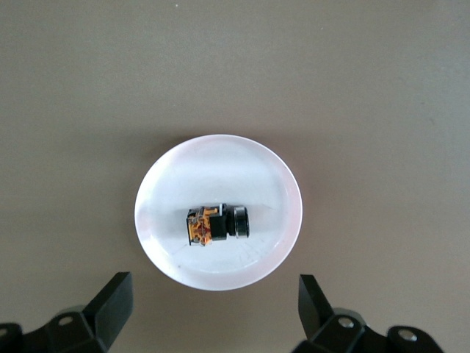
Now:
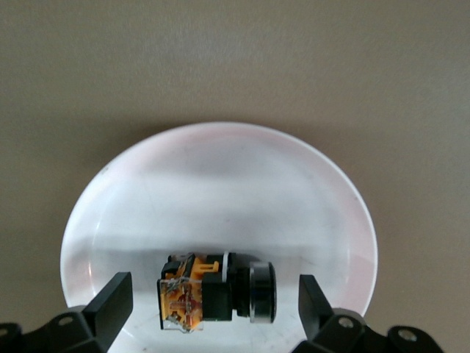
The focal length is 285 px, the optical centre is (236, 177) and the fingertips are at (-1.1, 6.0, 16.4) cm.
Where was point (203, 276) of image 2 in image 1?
[210, 215]
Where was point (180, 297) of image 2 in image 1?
[198, 226]
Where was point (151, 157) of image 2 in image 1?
[176, 156]
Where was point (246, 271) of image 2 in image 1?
[232, 212]
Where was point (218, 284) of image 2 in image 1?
[218, 217]
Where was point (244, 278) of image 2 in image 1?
[231, 215]
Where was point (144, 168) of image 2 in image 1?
[173, 162]
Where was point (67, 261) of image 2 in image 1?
[137, 214]
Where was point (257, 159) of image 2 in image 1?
[235, 153]
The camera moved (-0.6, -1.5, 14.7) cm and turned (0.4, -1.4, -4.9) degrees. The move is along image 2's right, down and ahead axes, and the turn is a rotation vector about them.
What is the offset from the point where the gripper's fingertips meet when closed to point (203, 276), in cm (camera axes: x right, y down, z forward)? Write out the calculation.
Match in image 1: (210, 215)
Lens distortion: small
With the camera's turn undone = (210, 215) rotated by (-0.4, 1.4, 4.9) degrees = (214, 215)
Parallax in y = 215 - 276 = -61 px
Pixels from centre = 215 - 177 = 38 px
Depth = (focal length · move down - pixels from centre · move ahead) / parallax = (285 · (-1.5) - 38 · 14.7) / (-61) = (-427.5 - 558.6) / (-61) = -986.1 / (-61) = 16.2 cm
Right of the camera = (x - centre x) · depth / focal length = (203 - 236) · 16.2 / 285 = -1.9 cm
Down from the camera = (y - centre y) · depth / focal length = (276 - 177) · 16.2 / 285 = 5.6 cm
From the fingertips = (right, down, depth) - fingertips = (-1.9, 5.6, 16.2) - (-1.1, 6.0, 16.4) = (-0.8, -0.4, -0.2) cm
If I closed now, would that point be between the fingertips? yes
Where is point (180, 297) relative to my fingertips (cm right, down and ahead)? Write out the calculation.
Match in image 1: (198, 226)
Lens distortion: small
With the camera's turn undone = (198, 226) rotated by (-0.4, 1.4, 4.9) degrees = (201, 225)
Parallax in y = 225 - 297 = -72 px
Pixels from centre = 225 - 177 = 48 px
Depth = (focal length · move down - pixels from centre · move ahead) / parallax = (285 · (-1.5) - 48 · 14.7) / (-72) = (-427.5 - 705.6) / (-72) = -1133.1 / (-72) = 15.7 cm
Right of the camera = (x - centre x) · depth / focal length = (180 - 236) · 15.7 / 285 = -3.1 cm
Down from the camera = (y - centre y) · depth / focal length = (297 - 177) · 15.7 / 285 = 6.6 cm
From the fingertips = (right, down, depth) - fingertips = (-3.1, 6.6, 15.7) - (-1.1, 6.0, 16.4) = (-2.0, 0.6, -0.7) cm
If I closed now, would that point be between the fingertips? maybe
